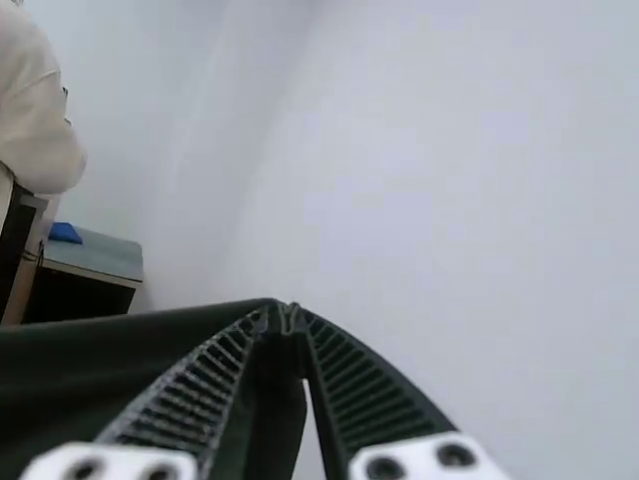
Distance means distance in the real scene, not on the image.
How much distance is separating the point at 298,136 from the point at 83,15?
818 mm

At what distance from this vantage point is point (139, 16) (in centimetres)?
128.5

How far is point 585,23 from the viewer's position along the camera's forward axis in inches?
20.66

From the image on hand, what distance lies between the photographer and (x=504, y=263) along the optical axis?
53.0 cm

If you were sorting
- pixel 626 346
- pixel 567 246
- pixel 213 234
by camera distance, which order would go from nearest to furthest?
pixel 626 346, pixel 567 246, pixel 213 234

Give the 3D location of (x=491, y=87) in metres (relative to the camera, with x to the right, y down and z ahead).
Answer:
(0.226, -0.200, 0.601)

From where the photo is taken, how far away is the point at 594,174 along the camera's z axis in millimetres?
479

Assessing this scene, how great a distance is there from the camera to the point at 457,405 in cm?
53.3

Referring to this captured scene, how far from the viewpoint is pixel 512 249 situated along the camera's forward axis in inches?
20.72

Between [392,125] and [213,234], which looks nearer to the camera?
[392,125]

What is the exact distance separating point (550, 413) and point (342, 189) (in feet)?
1.486

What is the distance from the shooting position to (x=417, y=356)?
587mm

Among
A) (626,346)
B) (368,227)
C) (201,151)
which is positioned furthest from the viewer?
(201,151)

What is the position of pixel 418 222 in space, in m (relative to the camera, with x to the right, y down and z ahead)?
(0.138, -0.024, 0.637)

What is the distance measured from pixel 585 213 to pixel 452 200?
0.163m

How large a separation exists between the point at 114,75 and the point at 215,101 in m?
0.334

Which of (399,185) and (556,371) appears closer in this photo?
(556,371)

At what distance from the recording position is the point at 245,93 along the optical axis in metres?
1.125

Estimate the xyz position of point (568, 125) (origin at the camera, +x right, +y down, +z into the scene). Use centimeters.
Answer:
(27.8, -12.8, 51.3)

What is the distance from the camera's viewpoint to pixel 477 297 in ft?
1.787

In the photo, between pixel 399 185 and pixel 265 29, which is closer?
pixel 399 185

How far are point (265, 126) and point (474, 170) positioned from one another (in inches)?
22.17

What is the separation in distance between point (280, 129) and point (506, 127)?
523mm
